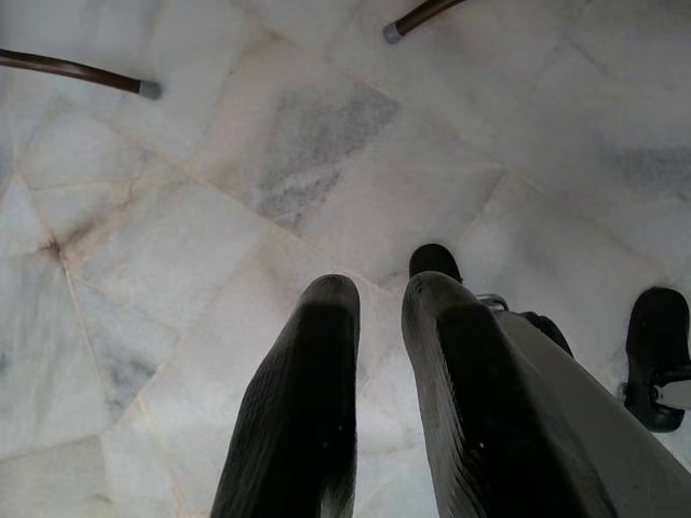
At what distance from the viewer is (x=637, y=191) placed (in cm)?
62.3

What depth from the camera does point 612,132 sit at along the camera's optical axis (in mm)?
628

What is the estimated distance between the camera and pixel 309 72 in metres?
0.683

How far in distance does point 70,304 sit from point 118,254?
126 millimetres

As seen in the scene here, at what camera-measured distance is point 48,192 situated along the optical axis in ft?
2.447

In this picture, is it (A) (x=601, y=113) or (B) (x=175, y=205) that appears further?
(B) (x=175, y=205)

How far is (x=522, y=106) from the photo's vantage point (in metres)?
0.644

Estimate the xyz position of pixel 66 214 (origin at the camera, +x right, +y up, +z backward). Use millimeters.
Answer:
(-485, 74, -741)

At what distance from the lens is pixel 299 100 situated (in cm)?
68.5

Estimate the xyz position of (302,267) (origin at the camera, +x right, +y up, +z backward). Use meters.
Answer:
(-0.072, -0.015, -0.685)

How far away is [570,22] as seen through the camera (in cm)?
63.8

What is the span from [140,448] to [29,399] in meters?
0.221

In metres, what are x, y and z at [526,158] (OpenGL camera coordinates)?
(0.263, 0.147, -0.642)

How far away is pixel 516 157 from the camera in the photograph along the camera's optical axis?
64.4cm

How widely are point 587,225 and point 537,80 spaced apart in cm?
22.7

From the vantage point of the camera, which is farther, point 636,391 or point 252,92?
point 252,92

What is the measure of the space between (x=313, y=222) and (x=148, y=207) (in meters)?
0.282

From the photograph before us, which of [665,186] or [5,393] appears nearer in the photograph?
[665,186]

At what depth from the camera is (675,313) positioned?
0.604 m

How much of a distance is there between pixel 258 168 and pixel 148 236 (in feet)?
0.720

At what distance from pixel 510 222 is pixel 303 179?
32.0cm
